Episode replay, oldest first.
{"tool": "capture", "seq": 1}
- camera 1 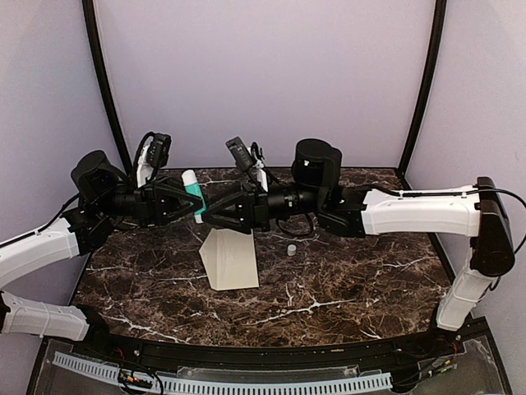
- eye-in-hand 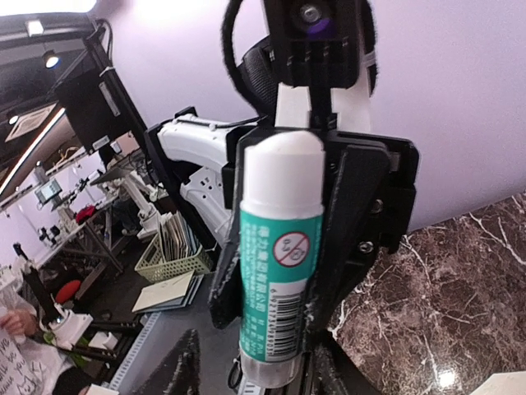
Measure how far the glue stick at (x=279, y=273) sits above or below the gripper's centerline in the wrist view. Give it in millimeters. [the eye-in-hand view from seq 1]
37 mm up

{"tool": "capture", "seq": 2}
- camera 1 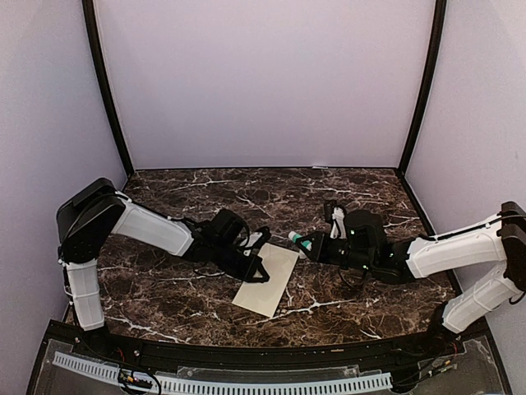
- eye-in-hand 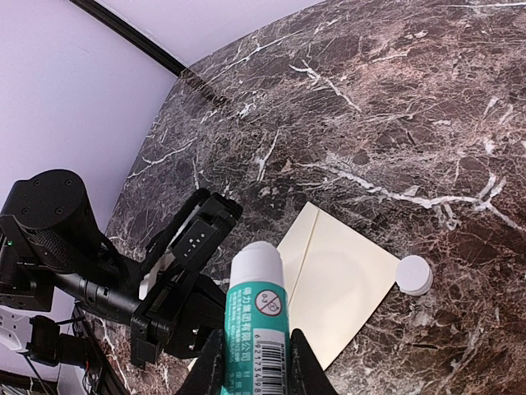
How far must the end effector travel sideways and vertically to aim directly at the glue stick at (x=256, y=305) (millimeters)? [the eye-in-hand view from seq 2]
0 mm right, 18 mm up

